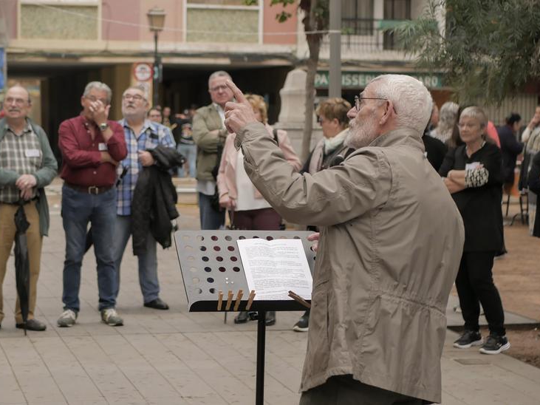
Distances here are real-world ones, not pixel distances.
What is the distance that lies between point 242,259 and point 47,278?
24.4ft

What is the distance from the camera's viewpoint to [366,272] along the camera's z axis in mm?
3917

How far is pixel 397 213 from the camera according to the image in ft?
12.8

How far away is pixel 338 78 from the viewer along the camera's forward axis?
35.3ft

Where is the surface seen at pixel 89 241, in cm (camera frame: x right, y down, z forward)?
(-154, 33, 955)

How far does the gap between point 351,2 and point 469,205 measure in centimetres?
2724

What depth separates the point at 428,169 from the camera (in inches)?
160

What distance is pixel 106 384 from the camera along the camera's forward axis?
706 cm

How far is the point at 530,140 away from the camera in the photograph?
56.9ft

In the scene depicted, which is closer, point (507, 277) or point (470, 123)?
point (470, 123)

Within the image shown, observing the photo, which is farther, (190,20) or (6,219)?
(190,20)

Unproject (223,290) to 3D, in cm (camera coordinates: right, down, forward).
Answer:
(-19, 37, 471)

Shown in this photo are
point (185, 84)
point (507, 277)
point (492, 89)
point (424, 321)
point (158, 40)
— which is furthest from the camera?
point (185, 84)

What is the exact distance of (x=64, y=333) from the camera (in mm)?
8762

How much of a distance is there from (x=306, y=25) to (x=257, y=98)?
8553mm

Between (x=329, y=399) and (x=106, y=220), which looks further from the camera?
(x=106, y=220)

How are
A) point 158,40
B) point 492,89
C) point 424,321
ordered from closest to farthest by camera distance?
point 424,321, point 492,89, point 158,40

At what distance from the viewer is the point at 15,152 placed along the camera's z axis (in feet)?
28.5

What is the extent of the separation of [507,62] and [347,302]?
4.23 meters

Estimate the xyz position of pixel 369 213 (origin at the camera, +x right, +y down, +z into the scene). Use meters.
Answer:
(0.34, 0.04, 3.91)

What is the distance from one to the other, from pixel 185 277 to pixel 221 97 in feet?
15.5

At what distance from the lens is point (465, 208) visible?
8.18m

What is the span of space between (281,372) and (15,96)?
10.1 feet
